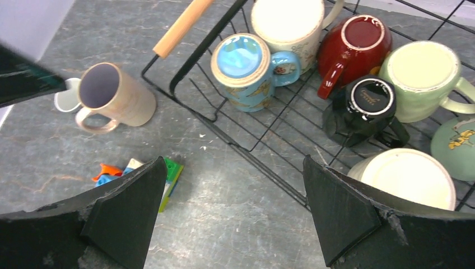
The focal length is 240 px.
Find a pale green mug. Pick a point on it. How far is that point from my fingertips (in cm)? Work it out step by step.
Where the fingertips would meet: at (233, 162), depth ≈ 15.0 cm
Pale green mug: at (421, 67), depth ≈ 29.8 cm
Ahead = object depth - fingertip depth = 29.8 - 15.0 = 14.8 cm
Right of the fingertips ≈ 23.2 cm
Down from the fingertips ≈ -10.1 cm
Distance = √(ahead² + right² + down²) = √(14.8² + 23.2² + (-10.1)²) = 29.3 cm
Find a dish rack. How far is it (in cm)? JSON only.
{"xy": [274, 134], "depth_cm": 43.2}
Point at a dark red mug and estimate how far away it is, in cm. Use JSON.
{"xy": [357, 43], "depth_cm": 33.6}
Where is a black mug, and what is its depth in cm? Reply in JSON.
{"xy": [358, 115], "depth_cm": 28.9}
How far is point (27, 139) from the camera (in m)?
0.563
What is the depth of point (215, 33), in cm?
33.8
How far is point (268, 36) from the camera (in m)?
0.334
